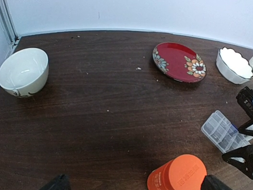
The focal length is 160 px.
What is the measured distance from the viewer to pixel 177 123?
322 mm

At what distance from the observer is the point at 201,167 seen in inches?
6.59

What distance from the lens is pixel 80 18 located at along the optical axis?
0.469 m

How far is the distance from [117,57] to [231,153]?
342 mm

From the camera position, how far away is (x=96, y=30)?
47.7cm

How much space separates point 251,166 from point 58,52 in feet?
1.626

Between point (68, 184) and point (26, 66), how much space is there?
325 mm

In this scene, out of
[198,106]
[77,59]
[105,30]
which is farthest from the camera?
[105,30]

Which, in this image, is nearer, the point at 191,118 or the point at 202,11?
the point at 191,118

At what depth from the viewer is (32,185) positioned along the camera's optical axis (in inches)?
8.52

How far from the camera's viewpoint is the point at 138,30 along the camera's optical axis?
1.733ft

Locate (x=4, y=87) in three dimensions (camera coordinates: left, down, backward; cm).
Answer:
(23.4, -1.7, -25.0)

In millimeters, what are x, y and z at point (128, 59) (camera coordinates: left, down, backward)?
(-5, -93, -415)

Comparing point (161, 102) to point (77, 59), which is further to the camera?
point (77, 59)

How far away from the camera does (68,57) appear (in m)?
0.397

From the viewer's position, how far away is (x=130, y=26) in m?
0.520

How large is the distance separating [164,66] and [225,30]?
0.402 metres

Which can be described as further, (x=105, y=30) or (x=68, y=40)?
(x=105, y=30)

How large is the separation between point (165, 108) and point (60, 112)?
221mm

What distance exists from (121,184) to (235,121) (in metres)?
0.317

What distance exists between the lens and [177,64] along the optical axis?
1.372ft

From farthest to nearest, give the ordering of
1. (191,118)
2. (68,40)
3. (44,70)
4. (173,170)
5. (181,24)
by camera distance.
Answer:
(181,24) → (68,40) → (191,118) → (44,70) → (173,170)

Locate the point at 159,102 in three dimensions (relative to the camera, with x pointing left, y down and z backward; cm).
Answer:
(-7.2, 1.6, -34.8)
